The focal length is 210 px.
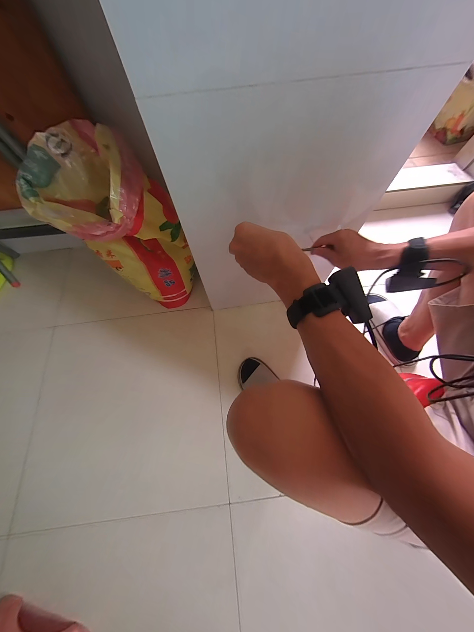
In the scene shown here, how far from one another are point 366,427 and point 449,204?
4.125ft

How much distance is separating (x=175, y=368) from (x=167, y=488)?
35.2cm

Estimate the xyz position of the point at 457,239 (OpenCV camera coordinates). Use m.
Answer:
(0.345, -0.120, 0.324)

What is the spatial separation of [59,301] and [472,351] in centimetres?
124.1

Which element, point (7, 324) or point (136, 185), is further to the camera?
point (7, 324)

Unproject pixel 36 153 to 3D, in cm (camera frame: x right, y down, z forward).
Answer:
(-41.4, -33.5, 43.1)

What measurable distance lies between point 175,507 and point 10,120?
40.55 inches

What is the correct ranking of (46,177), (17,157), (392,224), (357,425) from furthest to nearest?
(392,224) → (17,157) → (46,177) → (357,425)

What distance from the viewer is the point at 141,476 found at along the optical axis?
24.33 inches

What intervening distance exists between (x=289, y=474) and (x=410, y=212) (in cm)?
124.4

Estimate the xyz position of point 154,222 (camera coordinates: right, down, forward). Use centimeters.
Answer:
(-21.8, -24.4, 54.8)

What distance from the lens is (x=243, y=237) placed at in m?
0.29

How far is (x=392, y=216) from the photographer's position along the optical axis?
0.98 metres

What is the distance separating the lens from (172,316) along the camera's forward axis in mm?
797

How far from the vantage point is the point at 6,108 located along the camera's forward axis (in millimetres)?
451

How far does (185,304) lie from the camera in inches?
31.53

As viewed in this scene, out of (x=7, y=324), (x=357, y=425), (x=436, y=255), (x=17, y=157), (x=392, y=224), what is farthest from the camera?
(x=392, y=224)

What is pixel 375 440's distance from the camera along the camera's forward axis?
18.8 centimetres

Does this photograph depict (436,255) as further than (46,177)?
No

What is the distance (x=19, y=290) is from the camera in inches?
33.51

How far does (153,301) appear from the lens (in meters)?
0.83

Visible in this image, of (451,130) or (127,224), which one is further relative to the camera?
(451,130)

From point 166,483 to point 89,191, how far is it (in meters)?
0.84
